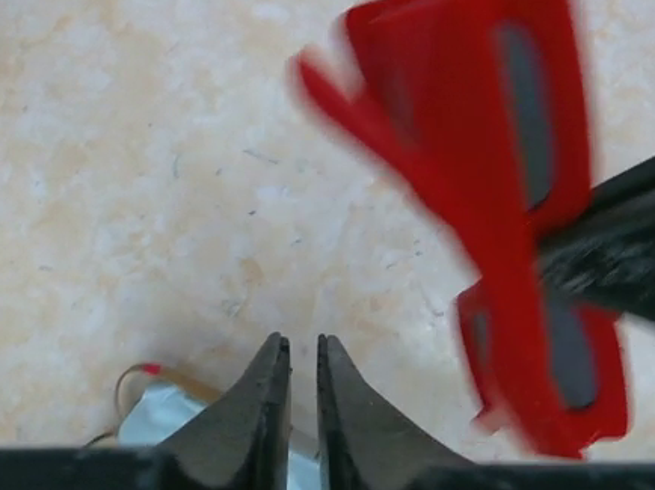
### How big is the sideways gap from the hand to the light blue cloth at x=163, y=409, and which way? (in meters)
The horizontal offset in the image from the tool tip to the light blue cloth is 0.074 m to the left.

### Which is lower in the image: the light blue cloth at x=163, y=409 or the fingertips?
The light blue cloth at x=163, y=409 is lower in the image.

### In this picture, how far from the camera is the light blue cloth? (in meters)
The camera is separated from the light blue cloth by 0.310 m.

